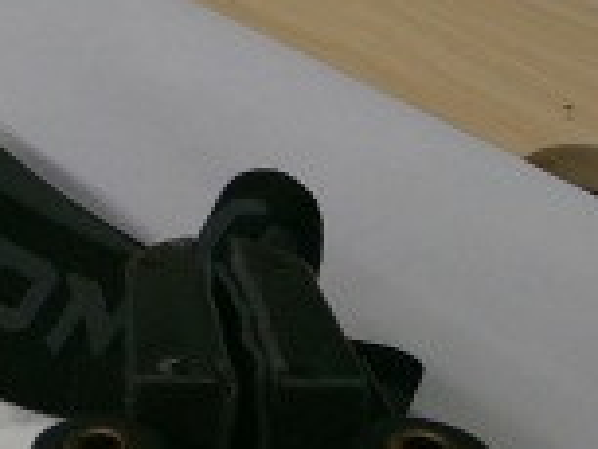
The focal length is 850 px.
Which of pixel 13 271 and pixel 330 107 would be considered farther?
pixel 330 107

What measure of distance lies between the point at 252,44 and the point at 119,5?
0.046 m

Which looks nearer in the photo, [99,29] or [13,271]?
[13,271]

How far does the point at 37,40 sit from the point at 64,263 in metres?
0.110

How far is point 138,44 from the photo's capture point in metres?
0.249

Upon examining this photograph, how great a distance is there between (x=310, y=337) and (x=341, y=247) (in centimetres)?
12.5

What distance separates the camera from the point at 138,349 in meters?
0.081

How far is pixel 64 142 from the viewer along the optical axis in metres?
0.224

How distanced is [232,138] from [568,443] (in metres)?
0.107

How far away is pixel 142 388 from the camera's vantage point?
7.5 cm

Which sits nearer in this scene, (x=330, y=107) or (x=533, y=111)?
(x=330, y=107)

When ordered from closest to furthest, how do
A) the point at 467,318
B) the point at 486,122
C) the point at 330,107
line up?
1. the point at 467,318
2. the point at 330,107
3. the point at 486,122

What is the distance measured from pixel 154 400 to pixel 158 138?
157 mm

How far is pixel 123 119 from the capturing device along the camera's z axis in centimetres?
23.1

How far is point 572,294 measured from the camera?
201mm

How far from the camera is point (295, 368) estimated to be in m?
0.077

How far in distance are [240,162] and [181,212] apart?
0.022 metres

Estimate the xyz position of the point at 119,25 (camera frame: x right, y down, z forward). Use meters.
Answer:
(-0.055, -0.061, 0.255)

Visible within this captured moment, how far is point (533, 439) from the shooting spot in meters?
0.179

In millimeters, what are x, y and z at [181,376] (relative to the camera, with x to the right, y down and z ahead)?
(-11, 14, 76)

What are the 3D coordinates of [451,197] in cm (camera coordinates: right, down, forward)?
(3.5, -0.6, 21.7)

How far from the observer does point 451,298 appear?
19.9cm

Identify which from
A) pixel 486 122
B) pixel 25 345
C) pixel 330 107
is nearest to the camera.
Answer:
pixel 25 345
